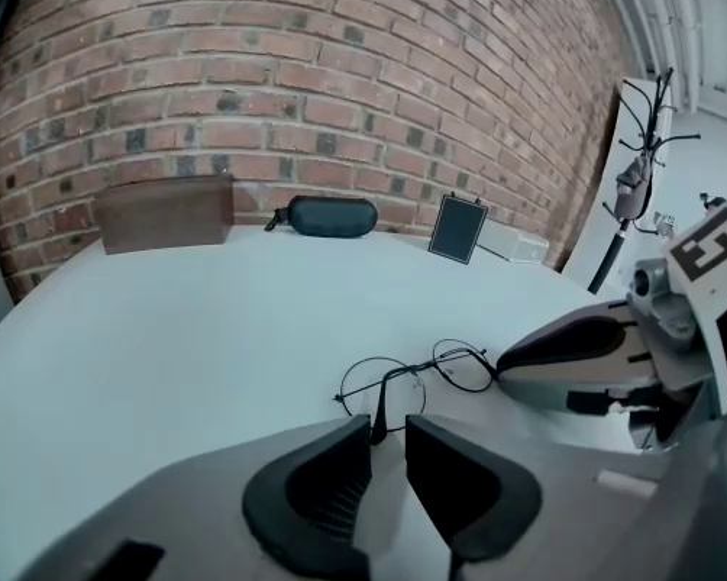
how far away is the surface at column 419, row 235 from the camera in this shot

585 millimetres

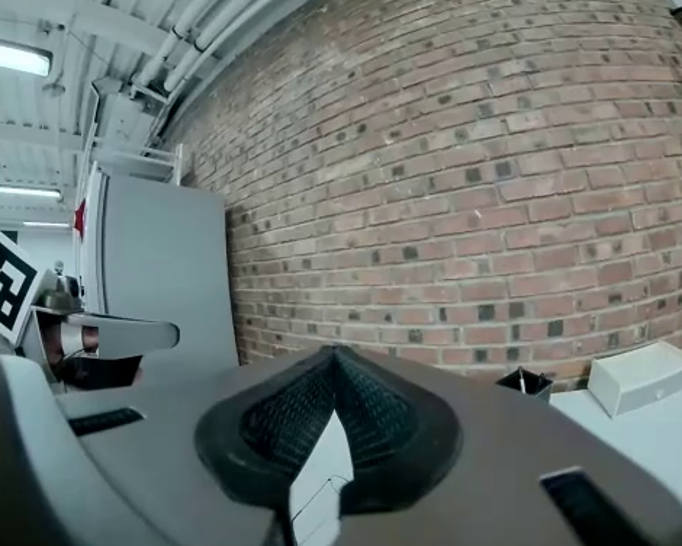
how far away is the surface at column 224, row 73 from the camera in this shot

999 millimetres

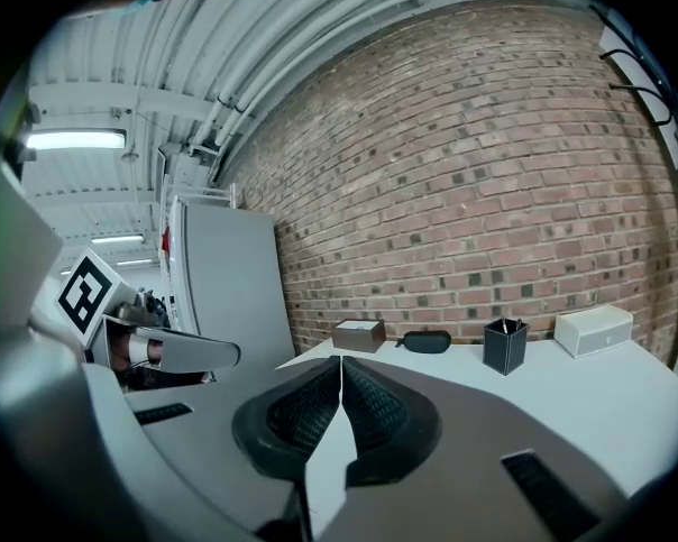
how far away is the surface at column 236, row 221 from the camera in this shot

800 millimetres

